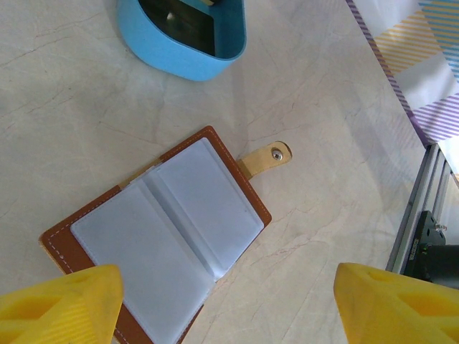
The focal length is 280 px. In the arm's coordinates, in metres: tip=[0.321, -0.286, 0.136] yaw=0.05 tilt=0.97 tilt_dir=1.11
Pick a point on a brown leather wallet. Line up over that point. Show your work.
Brown leather wallet: at (58, 240)
Going straight down, the gripper lands at: (130, 278)
Offset right in the picture ≈ -0.043 m
Offset up in the picture ≈ 0.018 m
Picture right, in the arm's axes = (cos(yaw), sin(yaw)) = (cos(0.05), sin(0.05)) = (0.999, 0.050)
Picture up, in the arm's axes = (-sin(yaw), cos(yaw)) = (-0.050, 0.999)
Move = offset right · picture right + offset up · picture up = -0.043 · (0.999, 0.050) + 0.018 · (-0.050, 0.999) = (-0.044, 0.016) m
New position = tip + move = (0.321, -0.286) + (-0.044, 0.016) = (0.277, -0.270) m
Length of the move = √((-0.044)² + 0.016²) = 0.047 m
Lined up to begin with (within 0.02 m)? 0.047 ≥ 0.02, so no
